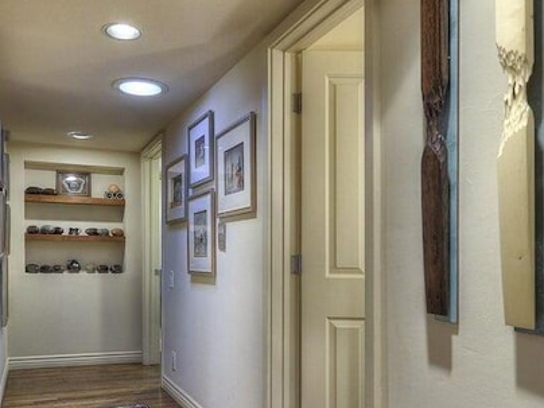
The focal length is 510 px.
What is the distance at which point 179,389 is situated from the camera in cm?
362

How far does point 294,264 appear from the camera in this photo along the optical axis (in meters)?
2.33

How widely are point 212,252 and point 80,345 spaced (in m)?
2.52

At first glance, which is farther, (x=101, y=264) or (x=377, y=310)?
(x=101, y=264)

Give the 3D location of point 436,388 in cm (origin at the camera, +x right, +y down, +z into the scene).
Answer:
(44, 49, 135)

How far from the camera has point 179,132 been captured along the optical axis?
3.78 m

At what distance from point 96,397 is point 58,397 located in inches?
11.1

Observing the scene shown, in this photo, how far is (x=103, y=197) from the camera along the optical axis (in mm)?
5049

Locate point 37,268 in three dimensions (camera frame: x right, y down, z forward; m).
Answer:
(-2.22, 0.61, 4.66)

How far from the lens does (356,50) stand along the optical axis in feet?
7.93

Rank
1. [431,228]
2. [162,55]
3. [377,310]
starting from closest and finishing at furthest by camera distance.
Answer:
[431,228] < [377,310] < [162,55]

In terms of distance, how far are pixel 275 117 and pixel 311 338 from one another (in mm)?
1029

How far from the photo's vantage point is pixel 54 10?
209cm

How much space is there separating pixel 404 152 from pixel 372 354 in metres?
0.64

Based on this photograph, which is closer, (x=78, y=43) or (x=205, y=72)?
(x=78, y=43)

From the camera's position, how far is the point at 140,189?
5122 millimetres

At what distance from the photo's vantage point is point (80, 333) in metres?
4.79

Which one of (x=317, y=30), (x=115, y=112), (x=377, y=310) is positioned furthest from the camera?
(x=115, y=112)

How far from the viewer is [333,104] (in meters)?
2.38

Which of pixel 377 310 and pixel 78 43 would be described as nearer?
pixel 377 310

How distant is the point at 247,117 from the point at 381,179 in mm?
1157

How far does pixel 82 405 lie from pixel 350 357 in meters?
2.21

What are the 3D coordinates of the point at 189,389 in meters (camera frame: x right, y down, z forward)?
(-0.58, 1.29, 3.44)
